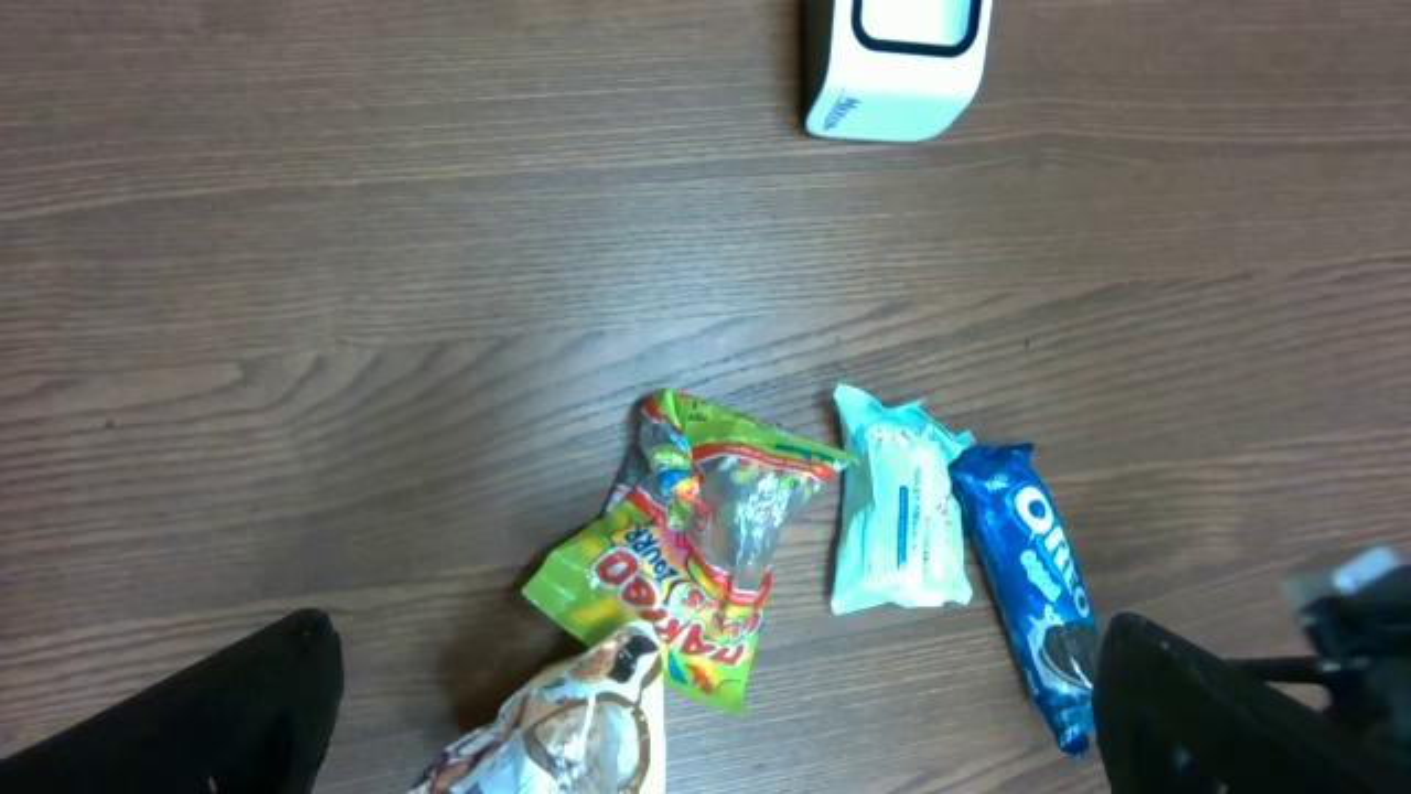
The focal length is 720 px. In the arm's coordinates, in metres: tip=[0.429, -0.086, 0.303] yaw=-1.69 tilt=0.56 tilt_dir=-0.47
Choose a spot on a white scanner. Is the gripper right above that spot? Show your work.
White scanner: at (894, 51)
Spot straight below the gripper: (587, 494)
Offset right in the picture ≈ 0.149 m
Offset up in the picture ≈ 0.236 m
Picture right, in the arm's axes = (cos(yaw), sin(yaw)) = (cos(-1.69), sin(-1.69)) = (-0.119, -0.993)
Picture up, in the arm's axes = (-sin(yaw), cos(yaw)) = (0.993, -0.119)
Move = offset right × picture right + offset up × picture up = 0.149 × (-0.119, -0.993) + 0.236 × (0.993, -0.119) = (0.217, -0.176) m
New position = tip + move = (0.429, -0.086) + (0.217, -0.176) = (0.646, -0.262) m
Length of the move = √(0.217² + (-0.176)²) = 0.279 m
Lined up (within 0.02 m)? 0.279 ≥ 0.02, so no
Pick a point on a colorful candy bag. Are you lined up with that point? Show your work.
Colorful candy bag: at (669, 563)
Spot straight below the gripper: (587, 494)
Offset right in the picture ≈ 0.040 m
Offset up in the picture ≈ -0.032 m
Picture right, in the arm's axes = (cos(yaw), sin(yaw)) = (cos(-1.69), sin(-1.69)) = (-0.119, -0.993)
Picture up, in the arm's axes = (-sin(yaw), cos(yaw)) = (0.993, -0.119)
Move = offset right × picture right + offset up × picture up = 0.040 × (-0.119, -0.993) + (-0.032) × (0.993, -0.119) = (-0.037, -0.036) m
New position = tip + move = (0.429, -0.086) + (-0.037, -0.036) = (0.392, -0.122) m
Length of the move = √((-0.037)² + (-0.036)²) = 0.052 m
Lined up (within 0.02 m)? 0.052 ≥ 0.02, so no
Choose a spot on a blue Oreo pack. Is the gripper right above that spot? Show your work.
Blue Oreo pack: at (1006, 503)
Spot straight below the gripper: (587, 494)
Offset right in the picture ≈ 0.232 m
Offset up in the picture ≈ -0.002 m
Picture right, in the arm's axes = (cos(yaw), sin(yaw)) = (cos(-1.69), sin(-1.69)) = (-0.119, -0.993)
Picture up, in the arm's axes = (-sin(yaw), cos(yaw)) = (0.993, -0.119)
Move = offset right × picture right + offset up × picture up = 0.232 × (-0.119, -0.993) + (-0.002) × (0.993, -0.119) = (-0.030, -0.230) m
New position = tip + move = (0.429, -0.086) + (-0.030, -0.230) = (0.399, -0.316) m
Length of the move = √((-0.030)² + (-0.230)²) = 0.232 m
Lined up (within 0.02 m)? 0.232 ≥ 0.02, so no
